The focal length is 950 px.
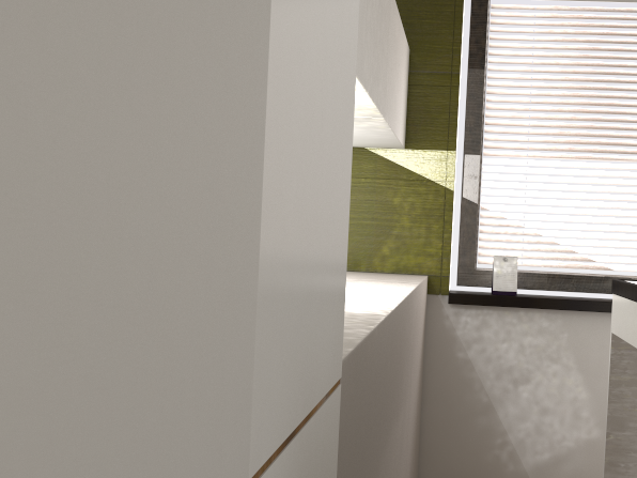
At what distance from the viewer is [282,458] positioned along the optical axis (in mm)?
818

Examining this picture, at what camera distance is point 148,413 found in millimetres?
449

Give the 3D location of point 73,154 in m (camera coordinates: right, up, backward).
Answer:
(-0.09, 0.03, -0.35)

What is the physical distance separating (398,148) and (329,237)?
10.2 ft

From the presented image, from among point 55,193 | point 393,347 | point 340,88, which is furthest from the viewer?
point 393,347

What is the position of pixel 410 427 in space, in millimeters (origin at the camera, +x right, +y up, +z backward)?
(318, -648, -3239)

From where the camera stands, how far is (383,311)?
205 centimetres

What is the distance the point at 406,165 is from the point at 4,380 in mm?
3882

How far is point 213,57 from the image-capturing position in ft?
1.74

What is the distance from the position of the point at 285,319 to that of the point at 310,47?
9.7 inches

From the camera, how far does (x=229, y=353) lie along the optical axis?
60cm

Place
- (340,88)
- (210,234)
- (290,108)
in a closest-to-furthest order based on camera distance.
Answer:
(210,234) → (290,108) → (340,88)

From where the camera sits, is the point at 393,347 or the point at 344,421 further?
the point at 393,347

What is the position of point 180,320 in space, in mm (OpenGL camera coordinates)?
(-71, -42, -493)

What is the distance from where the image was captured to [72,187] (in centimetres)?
35

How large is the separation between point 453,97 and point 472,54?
0.28 m

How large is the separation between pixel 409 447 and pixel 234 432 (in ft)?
8.87

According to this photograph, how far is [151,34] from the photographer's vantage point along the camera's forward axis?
0.43 meters

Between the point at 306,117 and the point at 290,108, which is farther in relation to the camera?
the point at 306,117

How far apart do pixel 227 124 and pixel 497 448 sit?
3.74 meters

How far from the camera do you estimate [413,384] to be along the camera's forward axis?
3.24 meters

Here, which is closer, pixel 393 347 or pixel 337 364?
pixel 337 364

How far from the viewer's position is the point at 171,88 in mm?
461
